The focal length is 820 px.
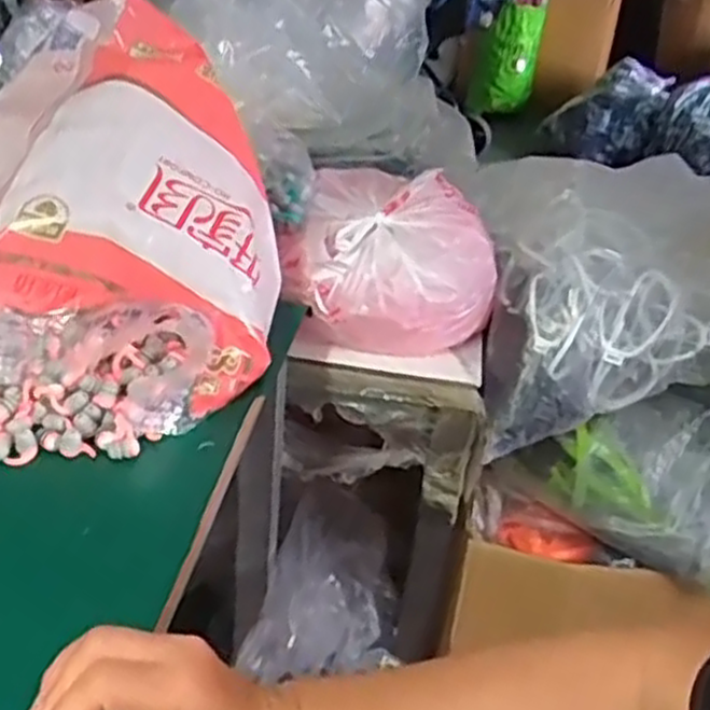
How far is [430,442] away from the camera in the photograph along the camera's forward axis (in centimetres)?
84.3

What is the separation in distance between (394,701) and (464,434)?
1.439 ft

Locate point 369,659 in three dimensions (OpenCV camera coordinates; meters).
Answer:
(0.017, 0.369, 1.000)

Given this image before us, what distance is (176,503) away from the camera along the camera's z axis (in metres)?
0.57

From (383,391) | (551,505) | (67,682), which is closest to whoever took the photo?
(67,682)

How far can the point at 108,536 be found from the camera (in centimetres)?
57.4

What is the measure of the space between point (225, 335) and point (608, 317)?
1.400 ft

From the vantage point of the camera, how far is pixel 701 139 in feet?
7.98

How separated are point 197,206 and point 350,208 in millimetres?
236

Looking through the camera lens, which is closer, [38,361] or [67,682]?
[67,682]

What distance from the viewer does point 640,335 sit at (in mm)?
867

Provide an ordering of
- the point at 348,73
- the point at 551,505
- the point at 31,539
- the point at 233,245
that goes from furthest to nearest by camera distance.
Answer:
1. the point at 348,73
2. the point at 551,505
3. the point at 233,245
4. the point at 31,539

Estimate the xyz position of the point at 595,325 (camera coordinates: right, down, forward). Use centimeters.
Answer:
(23.5, -2.9, 81.1)

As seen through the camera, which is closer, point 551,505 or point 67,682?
point 67,682

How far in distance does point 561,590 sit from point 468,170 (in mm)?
531

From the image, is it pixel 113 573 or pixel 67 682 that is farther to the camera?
pixel 113 573

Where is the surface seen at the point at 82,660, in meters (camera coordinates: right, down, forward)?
(-0.121, 0.136, 0.366)

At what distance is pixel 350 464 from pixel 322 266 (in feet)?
0.78

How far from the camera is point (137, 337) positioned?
1.931 feet

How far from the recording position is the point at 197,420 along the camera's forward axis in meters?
0.60

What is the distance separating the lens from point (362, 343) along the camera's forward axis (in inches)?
31.76

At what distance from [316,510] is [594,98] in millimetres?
1994

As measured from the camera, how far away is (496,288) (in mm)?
847
